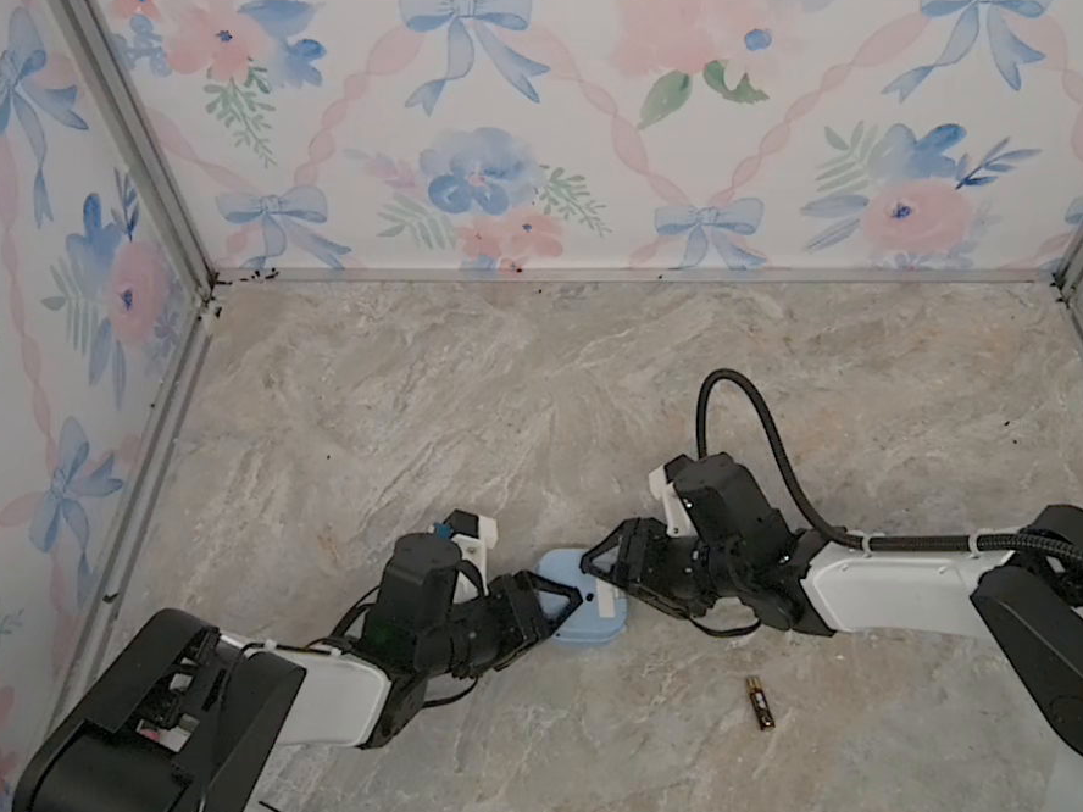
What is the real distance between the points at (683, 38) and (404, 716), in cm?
74.9
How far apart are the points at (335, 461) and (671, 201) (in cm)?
53.3
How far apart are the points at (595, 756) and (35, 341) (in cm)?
68.0
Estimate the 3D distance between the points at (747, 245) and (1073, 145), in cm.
41.3
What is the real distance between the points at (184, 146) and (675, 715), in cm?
86.9
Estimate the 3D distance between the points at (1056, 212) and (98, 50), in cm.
117.9
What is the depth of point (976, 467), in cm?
105.1
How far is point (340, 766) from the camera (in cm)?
83.9
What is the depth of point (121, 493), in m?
1.075
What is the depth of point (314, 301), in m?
1.210
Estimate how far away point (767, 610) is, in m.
0.719
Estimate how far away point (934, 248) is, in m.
1.255
